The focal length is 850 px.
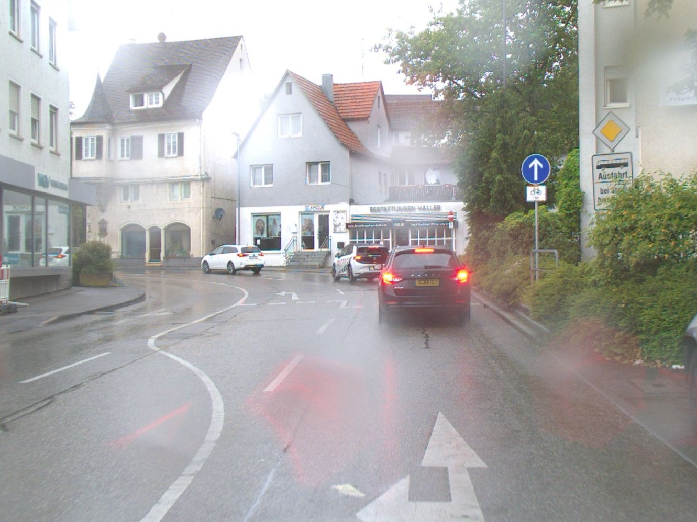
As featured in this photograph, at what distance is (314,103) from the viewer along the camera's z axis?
52.5 m

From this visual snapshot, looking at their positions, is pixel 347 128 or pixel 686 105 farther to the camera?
pixel 347 128

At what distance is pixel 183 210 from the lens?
56158 millimetres

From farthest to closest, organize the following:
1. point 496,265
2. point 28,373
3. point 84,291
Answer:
point 84,291 > point 496,265 > point 28,373

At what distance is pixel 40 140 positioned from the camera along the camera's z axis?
2761 centimetres

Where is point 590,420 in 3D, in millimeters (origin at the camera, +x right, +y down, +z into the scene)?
(2154, 1360, 7414)

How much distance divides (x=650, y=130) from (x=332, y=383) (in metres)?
8.62

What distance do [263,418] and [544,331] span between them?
688 cm

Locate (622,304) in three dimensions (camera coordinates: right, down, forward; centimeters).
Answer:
(365, 55, 1104)

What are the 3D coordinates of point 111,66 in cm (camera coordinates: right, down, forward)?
(-1713, -1348, 6263)

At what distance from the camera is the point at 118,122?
191 feet

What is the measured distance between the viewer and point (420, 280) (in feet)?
49.7

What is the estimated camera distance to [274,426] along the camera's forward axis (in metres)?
7.38

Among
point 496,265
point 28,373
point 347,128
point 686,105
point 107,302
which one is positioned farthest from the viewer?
point 347,128

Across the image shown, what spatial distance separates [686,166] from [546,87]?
20.8m

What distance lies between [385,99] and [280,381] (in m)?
50.2

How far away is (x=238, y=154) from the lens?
5388 cm

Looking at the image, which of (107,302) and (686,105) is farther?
(107,302)

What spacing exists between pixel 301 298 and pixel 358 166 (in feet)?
92.1

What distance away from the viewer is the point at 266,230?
176ft

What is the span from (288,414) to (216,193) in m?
49.8

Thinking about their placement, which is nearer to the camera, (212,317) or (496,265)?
(212,317)

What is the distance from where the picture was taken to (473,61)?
101ft
